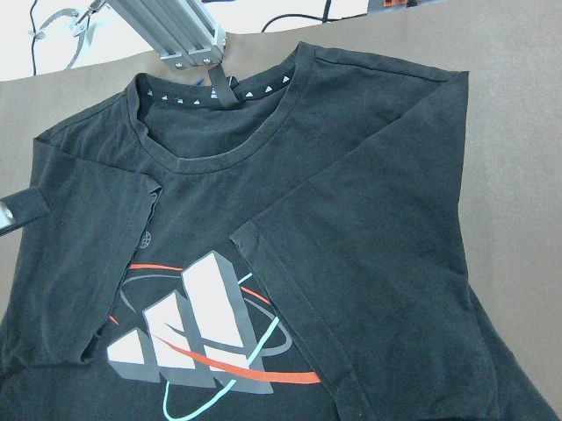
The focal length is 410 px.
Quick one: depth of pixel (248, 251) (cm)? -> From the lens, pixel (248, 251) is about 35.4 centimetres away.
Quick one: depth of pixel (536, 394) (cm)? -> From the lens, pixel (536, 394) is about 25.8 centimetres away.
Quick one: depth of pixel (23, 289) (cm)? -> From the lens, pixel (23, 289) is about 42.6 centimetres away.
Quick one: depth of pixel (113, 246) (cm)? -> From the lens, pixel (113, 246) is about 40.7 centimetres away.
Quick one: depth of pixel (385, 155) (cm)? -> From the lens, pixel (385, 155) is about 33.4 centimetres away.
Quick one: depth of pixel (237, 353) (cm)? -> From the lens, pixel (237, 353) is about 33.5 centimetres away.
